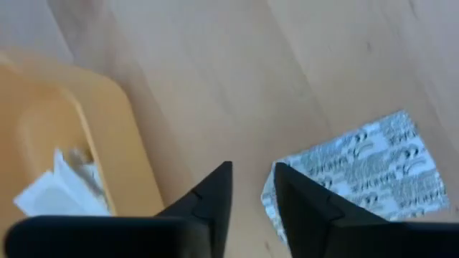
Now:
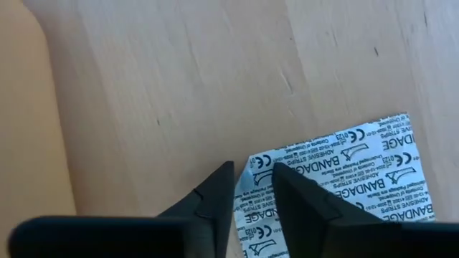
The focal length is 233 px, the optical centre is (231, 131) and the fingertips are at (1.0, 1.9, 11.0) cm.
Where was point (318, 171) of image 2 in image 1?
[330, 170]
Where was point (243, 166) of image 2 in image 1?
[269, 170]
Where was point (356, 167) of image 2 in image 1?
[364, 163]
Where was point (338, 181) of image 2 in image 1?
[350, 177]
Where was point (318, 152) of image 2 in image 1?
[328, 153]
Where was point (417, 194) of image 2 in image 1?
[429, 180]
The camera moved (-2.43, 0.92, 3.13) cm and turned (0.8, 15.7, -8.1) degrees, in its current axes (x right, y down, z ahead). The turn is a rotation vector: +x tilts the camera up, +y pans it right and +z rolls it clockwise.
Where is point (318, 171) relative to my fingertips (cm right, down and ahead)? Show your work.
In image 1: (330, 170)
Lens distortion: small
With the camera's turn undone = (330, 170) rotated by (-0.8, -15.7, 8.1) degrees = (255, 179)
Disparity in x = 255 - 318 = -63 px
Pixels from centre = 255 - 231 = 24 px
Depth = (focal length * move right - pixels from centre * move ahead) / disparity = (233 * (-2.43) - 24 * 3.13) / (-63) = (-566.19 - 75.12) / (-63) = -641.31 / (-63) = 10.2 cm
Right of the camera = (x - centre x) * depth / focal length = (318 - 231) * 10.2 / 233 = 3.8 cm
Down from the camera = (y - centre y) * depth / focal length = (171 - 131) * 10.2 / 233 = 1.8 cm
Offset = (right, down, depth) - fingertips = (3.8, 1.8, 10.2) - (1.0, 1.9, 11.0) = (2.8, -0.1, -0.8) cm
Would the fingertips close on that exact spot? maybe
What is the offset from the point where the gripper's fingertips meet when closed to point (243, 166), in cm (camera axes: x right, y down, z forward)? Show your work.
In image 1: (269, 170)
Lens distortion: small
With the camera's turn undone = (269, 170) rotated by (-0.8, -15.7, 8.1) degrees = (199, 174)
Disparity in x = 199 - 243 = -44 px
Pixels from centre = 199 - 231 = -32 px
Depth = (focal length * move right - pixels from centre * move ahead) / disparity = (233 * (-2.43) - (-32) * 3.13) / (-44) = (-566.19 - (-100.16)) / (-44) = -466.03 / (-44) = 10.6 cm
Right of the camera = (x - centre x) * depth / focal length = (243 - 231) * 10.6 / 233 = 0.5 cm
Down from the camera = (y - centre y) * depth / focal length = (166 - 131) * 10.6 / 233 = 1.6 cm
Offset = (right, down, depth) - fingertips = (0.5, 1.6, 10.6) - (1.0, 1.9, 11.0) = (-0.5, -0.3, -0.4) cm
Would the fingertips close on that exact spot? yes
